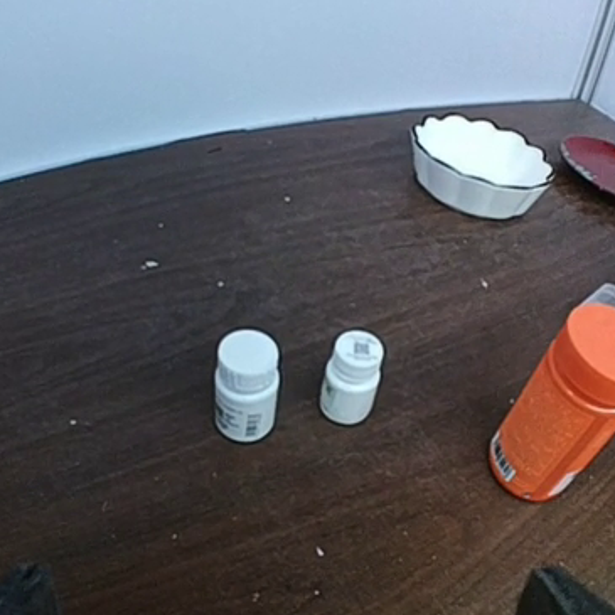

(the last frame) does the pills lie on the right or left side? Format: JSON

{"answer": "left"}

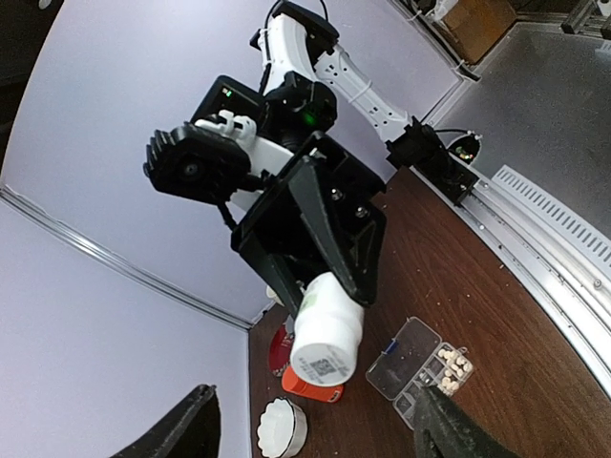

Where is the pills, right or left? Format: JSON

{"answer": "right"}

